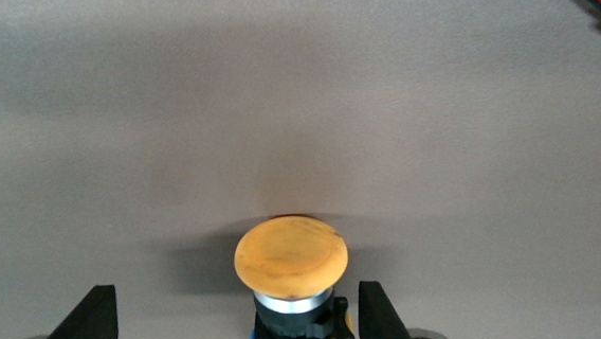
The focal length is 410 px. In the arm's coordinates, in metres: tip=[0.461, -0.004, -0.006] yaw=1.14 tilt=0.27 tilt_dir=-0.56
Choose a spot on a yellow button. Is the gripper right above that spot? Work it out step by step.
Yellow button: pixel (291, 256)
Where the gripper would land: (241, 284)
Offset right in the picture ≈ 0.020 m
Offset up in the picture ≈ 0.029 m
Picture right, in the arm's axes = (cos(yaw), sin(yaw)) = (cos(1.14), sin(1.14)) = (0.418, 0.909)
Picture up, in the arm's axes = (-sin(yaw), cos(yaw)) = (-0.909, 0.418)
Move = offset right × picture right + offset up × picture up = 0.020 × (0.418, 0.909) + 0.029 × (-0.909, 0.418) = (-0.018, 0.030) m
Target = tip + move = (0.461, -0.004) + (-0.018, 0.030) = (0.443, 0.026) m
Length of the move = √((-0.018)² + 0.030²) = 0.035 m
Lined up (within 0.02 m)? 0.035 ≥ 0.02, so no
